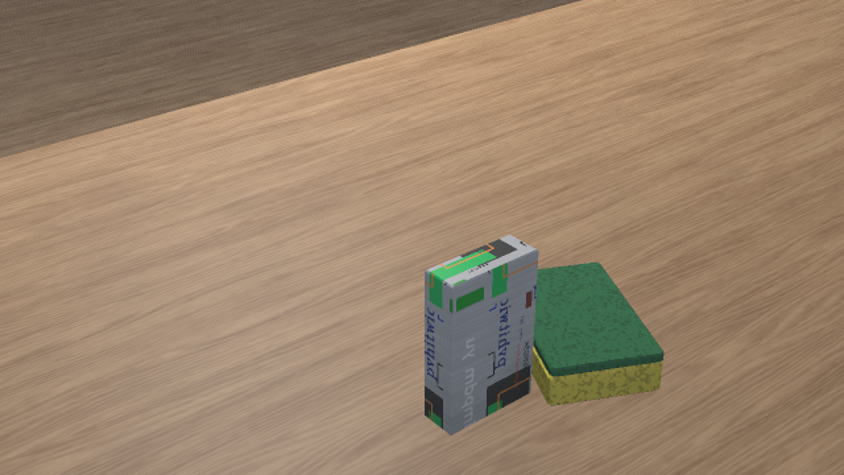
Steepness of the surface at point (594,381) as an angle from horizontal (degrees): 89
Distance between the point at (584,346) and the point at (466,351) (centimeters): 8.3
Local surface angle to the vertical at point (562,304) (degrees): 90
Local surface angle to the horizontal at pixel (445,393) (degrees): 90
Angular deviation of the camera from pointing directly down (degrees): 60
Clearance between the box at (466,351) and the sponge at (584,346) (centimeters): 0.6
